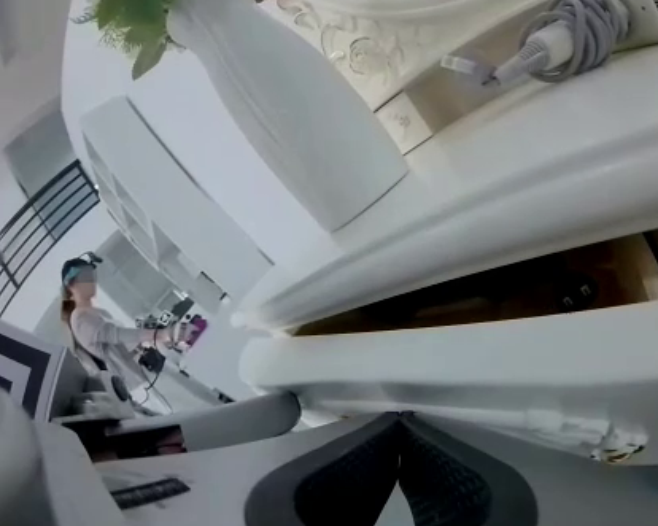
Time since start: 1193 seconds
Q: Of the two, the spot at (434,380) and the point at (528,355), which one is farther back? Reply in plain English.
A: The farther one is the spot at (434,380).
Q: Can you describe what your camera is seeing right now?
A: I'm looking at a tilted view of a bright room, with my dark gripper fingers at the bottom edge near a white piece of furniture with a partly open drawer. On top of the furniture are a white vase with greenery and a coiled grey cable. In the background, a person wearing a cap stands near a black railing, holding some equipment.
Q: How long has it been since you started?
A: It has been 1193 seconds since I started.
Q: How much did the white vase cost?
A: I can't tell that from the photo.
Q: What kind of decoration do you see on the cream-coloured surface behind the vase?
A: It has a raised, carved floral design with curling shapes.
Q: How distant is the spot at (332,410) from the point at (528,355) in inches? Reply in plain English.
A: Best guess: 4.8 inches.
